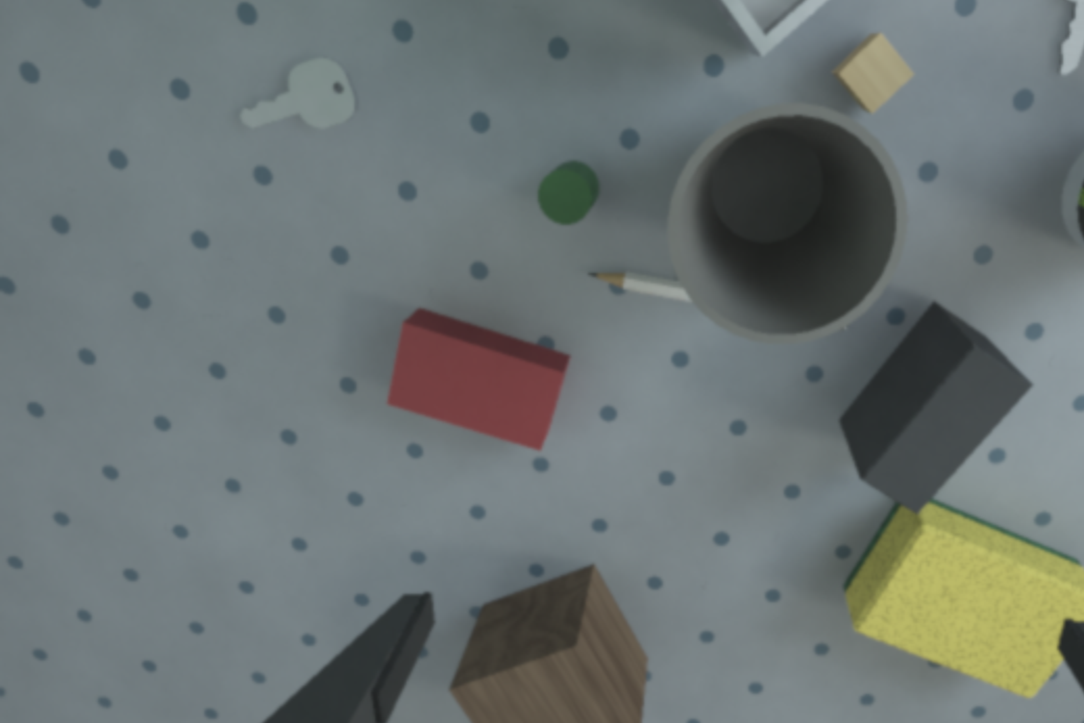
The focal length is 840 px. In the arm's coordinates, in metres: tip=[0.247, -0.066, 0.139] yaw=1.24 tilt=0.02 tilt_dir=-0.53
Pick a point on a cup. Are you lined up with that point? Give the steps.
Cup: pixel (786, 223)
Where the gripper would land: (720, 274)
Error right in the picture ≈ 0.024 m
Error up in the picture ≈ 0.021 m
Picture right, in the arm's axes = (cos(yaw), sin(yaw)) = (cos(1.24), sin(1.24)) = (0.325, 0.946)
Picture up, in the arm's axes = (-sin(yaw), cos(yaw)) = (-0.946, 0.325)
Move = error right × picture right + error up × picture up = 0.024 × (0.325, 0.946) + 0.021 × (-0.946, 0.325) = (-0.012, 0.030) m
Goal = tip + move = (0.247, -0.066) + (-0.012, 0.030) = (0.235, -0.036) m
Length of the move = √((-0.012)² + 0.030²) = 0.032 m
Lined up (within 0.02 m)? 0.032 ≥ 0.02, so no
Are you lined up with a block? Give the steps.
Block: pixel (872, 71)
Where the gripper would land: (720, 274)
Error right in the picture ≈ 0.048 m
Error up in the picture ≈ 0.077 m
Picture right, in the arm's axes = (cos(yaw), sin(yaw)) = (cos(1.24), sin(1.24)) = (0.325, 0.946)
Picture up, in the arm's axes = (-sin(yaw), cos(yaw)) = (-0.946, 0.325)
Move = error right × picture right + error up × picture up = 0.048 × (0.325, 0.946) + 0.077 × (-0.946, 0.325) = (-0.057, 0.070) m
Goal = tip + move = (0.247, -0.066) + (-0.057, 0.070) = (0.190, 0.004) m
Length of the move = √((-0.057)² + 0.070²) = 0.090 m
Lined up (within 0.02 m)? 0.090 ≥ 0.02, so no
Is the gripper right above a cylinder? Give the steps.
Cylinder: pixel (568, 192)
Where the gripper would land: (720, 274)
Error right in the picture ≈ -0.057 m
Error up in the picture ≈ 0.033 m
Picture right, in the arm's axes = (cos(yaw), sin(yaw)) = (cos(1.24), sin(1.24)) = (0.325, 0.946)
Picture up, in the arm's axes = (-sin(yaw), cos(yaw)) = (-0.946, 0.325)
Move = error right × picture right + error up × picture up = -0.057 × (0.325, 0.946) + 0.033 × (-0.946, 0.325) = (-0.050, -0.043) m
Goal = tip + move = (0.247, -0.066) + (-0.050, -0.043) = (0.197, -0.109) m
Length of the move = √((-0.050)² + (-0.043)²) = 0.066 m
Lined up (within 0.02 m)? 0.066 ≥ 0.02, so no
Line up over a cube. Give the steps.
Cube: pixel (553, 678)
Where the gripper would land: (720, 274)
Error right in the picture ≈ -0.062 m
Error up in the picture ≈ -0.158 m
Picture right, in the arm's axes = (cos(yaw), sin(yaw)) = (cos(1.24), sin(1.24)) = (0.325, 0.946)
Picture up, in the arm's axes = (-sin(yaw), cos(yaw)) = (-0.946, 0.325)
Move = error right × picture right + error up × picture up = -0.062 × (0.325, 0.946) + (-0.158) × (-0.946, 0.325) = (0.129, -0.110) m
Goal = tip + move = (0.247, -0.066) + (0.129, -0.110) = (0.376, -0.176) m
Length of the move = √(0.129² + (-0.110)²) = 0.170 m
Lined up already (within 0.02 m)? 0.170 ≥ 0.02, so no
